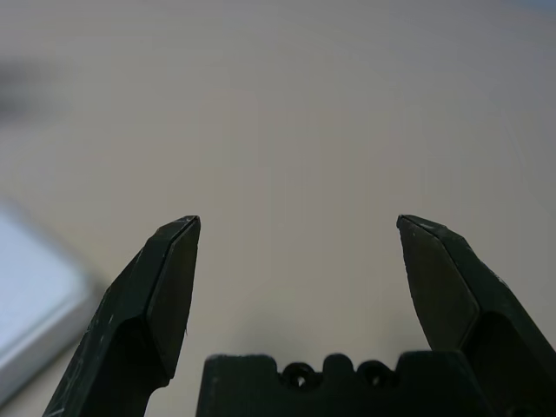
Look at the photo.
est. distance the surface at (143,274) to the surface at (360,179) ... 9 inches.
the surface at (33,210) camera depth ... 9 inches.
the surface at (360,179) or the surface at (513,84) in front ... The surface at (360,179).
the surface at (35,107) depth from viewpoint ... 12 inches.
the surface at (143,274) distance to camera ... 3 inches.
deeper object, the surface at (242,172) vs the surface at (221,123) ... The surface at (221,123).
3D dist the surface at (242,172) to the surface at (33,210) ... 6 inches.
